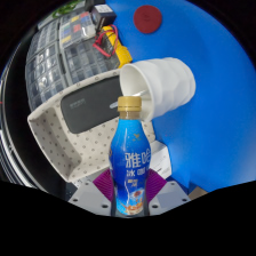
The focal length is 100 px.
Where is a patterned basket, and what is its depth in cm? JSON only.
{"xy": [57, 135], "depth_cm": 27.9}
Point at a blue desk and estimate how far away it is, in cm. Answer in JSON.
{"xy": [212, 114], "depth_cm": 11.6}
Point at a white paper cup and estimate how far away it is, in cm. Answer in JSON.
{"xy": [160, 85], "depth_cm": 9.2}
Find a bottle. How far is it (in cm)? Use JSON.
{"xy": [130, 160], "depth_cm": 9.6}
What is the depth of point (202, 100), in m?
0.122
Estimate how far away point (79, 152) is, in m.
0.324
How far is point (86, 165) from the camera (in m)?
0.306
